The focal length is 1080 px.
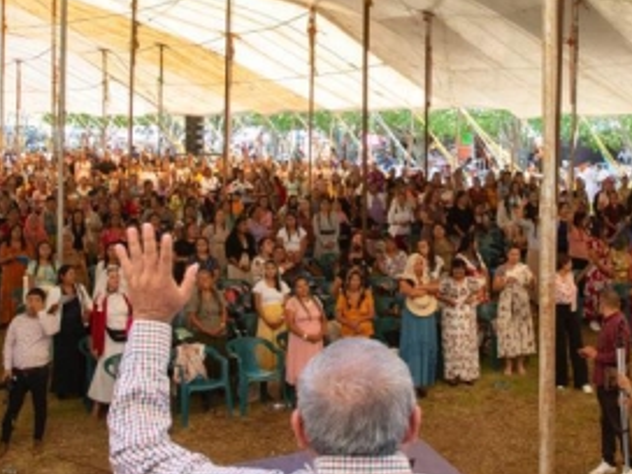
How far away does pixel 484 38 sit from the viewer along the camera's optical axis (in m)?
18.6

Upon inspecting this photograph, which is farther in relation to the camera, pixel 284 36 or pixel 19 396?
pixel 284 36

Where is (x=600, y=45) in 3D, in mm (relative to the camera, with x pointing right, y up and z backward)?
(4658, 3134, -17642)

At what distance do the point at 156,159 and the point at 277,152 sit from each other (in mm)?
26923

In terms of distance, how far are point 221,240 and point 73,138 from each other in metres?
64.4

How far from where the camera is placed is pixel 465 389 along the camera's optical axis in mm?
9699

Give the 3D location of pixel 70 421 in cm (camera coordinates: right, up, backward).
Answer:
(-193, -146, -860)

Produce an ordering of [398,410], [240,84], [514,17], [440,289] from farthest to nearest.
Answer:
1. [240,84]
2. [514,17]
3. [440,289]
4. [398,410]

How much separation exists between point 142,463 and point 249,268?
31.2 feet

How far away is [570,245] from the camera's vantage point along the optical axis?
1152cm

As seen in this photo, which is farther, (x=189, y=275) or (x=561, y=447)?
(x=561, y=447)

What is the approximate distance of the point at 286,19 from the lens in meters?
20.9

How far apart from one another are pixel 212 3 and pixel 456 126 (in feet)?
116

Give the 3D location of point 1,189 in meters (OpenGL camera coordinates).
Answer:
(-5.35, 0.81, -18.59)

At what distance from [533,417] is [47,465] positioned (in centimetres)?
383

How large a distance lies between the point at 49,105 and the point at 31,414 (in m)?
33.9

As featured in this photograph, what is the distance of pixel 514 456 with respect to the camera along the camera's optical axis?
25.2 feet

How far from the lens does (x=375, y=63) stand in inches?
934

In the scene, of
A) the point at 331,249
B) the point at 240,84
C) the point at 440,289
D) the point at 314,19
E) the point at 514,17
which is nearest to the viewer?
the point at 440,289

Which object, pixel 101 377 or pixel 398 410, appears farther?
pixel 101 377

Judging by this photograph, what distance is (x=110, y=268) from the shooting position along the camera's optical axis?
29.9ft

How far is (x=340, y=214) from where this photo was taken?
14.6m

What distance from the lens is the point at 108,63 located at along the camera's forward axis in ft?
102
